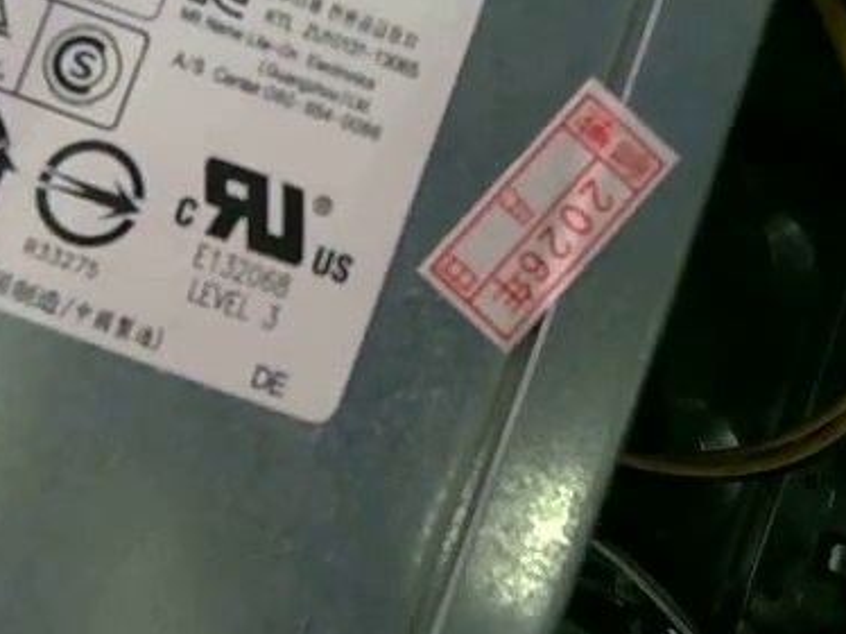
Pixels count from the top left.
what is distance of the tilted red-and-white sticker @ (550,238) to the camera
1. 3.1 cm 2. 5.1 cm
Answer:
2
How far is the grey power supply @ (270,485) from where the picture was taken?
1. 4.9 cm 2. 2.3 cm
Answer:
1
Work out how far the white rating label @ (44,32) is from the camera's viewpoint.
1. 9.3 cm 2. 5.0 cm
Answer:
2
